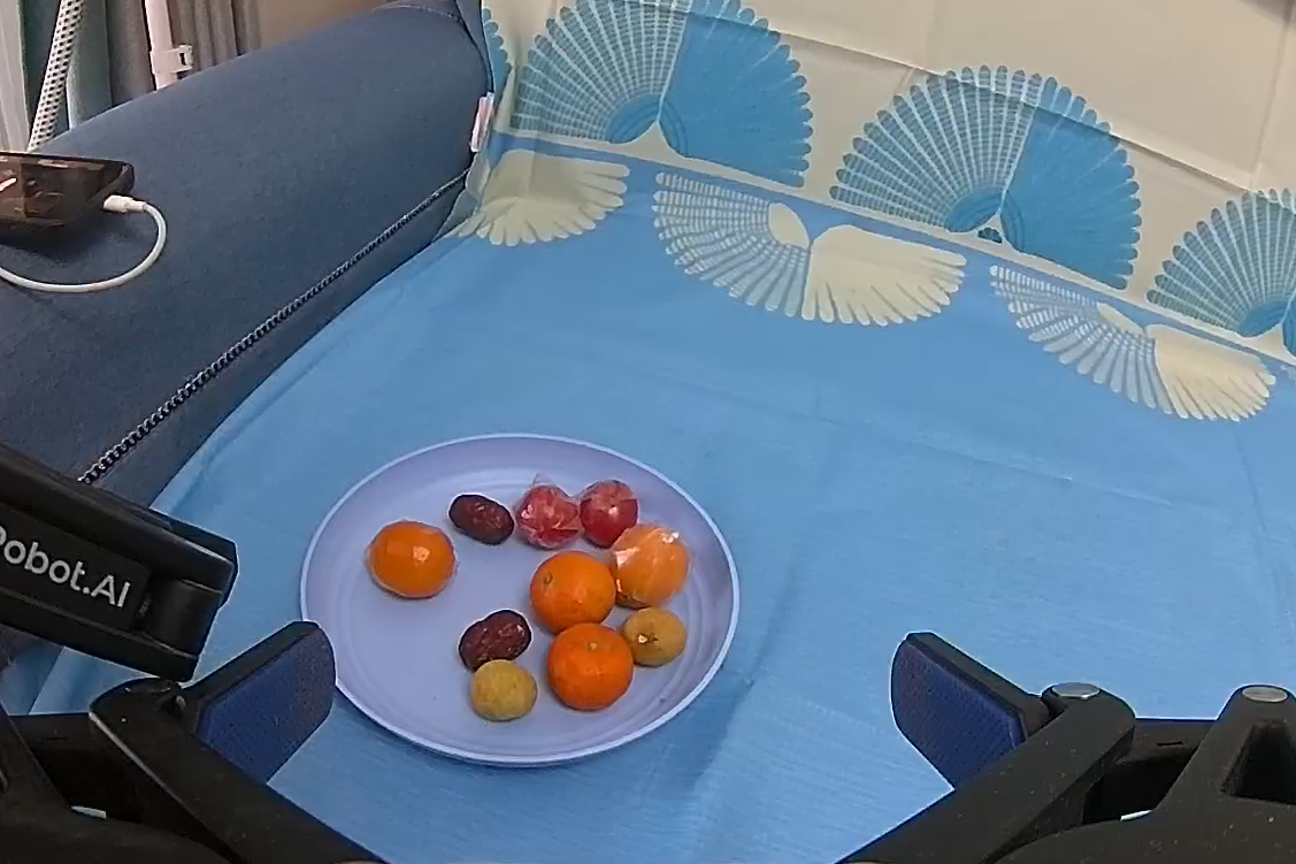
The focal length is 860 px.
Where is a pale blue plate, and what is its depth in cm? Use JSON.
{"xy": [404, 652], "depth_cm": 35.9}
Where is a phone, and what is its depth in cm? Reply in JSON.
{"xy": [4, 195], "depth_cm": 34.4}
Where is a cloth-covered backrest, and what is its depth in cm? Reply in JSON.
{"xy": [852, 8], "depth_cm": 61.6}
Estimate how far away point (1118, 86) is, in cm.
57.3
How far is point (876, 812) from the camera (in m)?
0.311
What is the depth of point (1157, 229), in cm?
60.9
